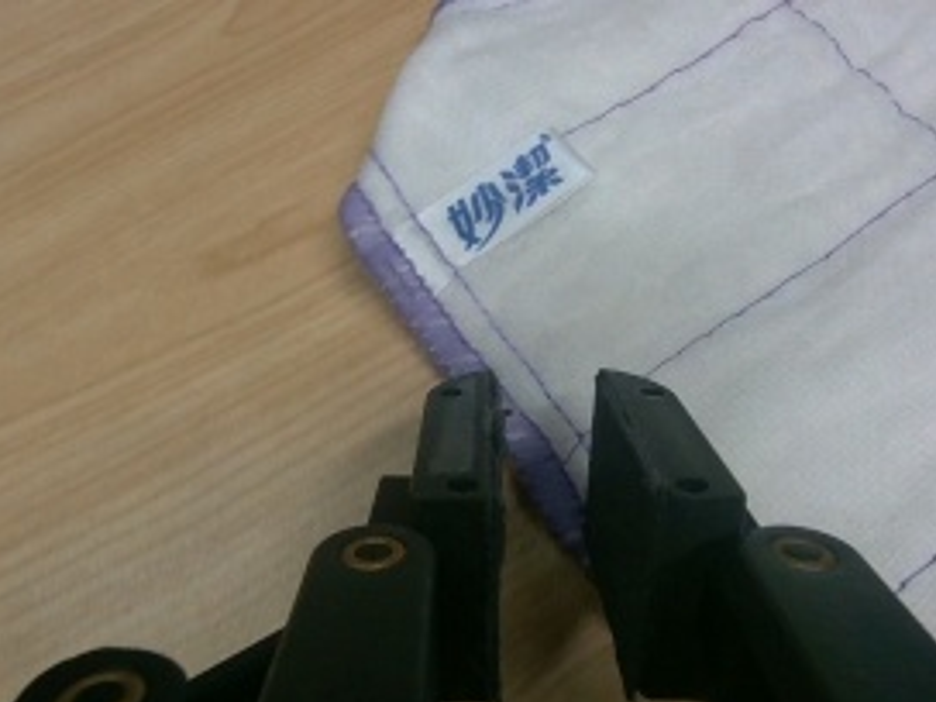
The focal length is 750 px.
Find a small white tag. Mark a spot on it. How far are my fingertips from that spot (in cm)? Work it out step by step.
Where the fingertips would meet: at (542, 456), depth: about 11.2 cm
Small white tag: at (521, 187), depth: about 12.5 cm
Ahead = object depth - fingertip depth = 12.5 - 11.2 = 1.3 cm
Right of the fingertips: about -0.2 cm
Down from the fingertips: about -4.4 cm
Distance = sqrt(ahead^2 + right^2 + down^2) = sqrt(1.3^2 + (-0.2)^2 + (-4.4)^2) = 4.6 cm
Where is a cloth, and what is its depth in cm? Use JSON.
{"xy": [872, 242], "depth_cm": 12.5}
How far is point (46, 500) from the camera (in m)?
0.12
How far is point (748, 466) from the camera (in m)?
0.11
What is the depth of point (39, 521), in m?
0.12
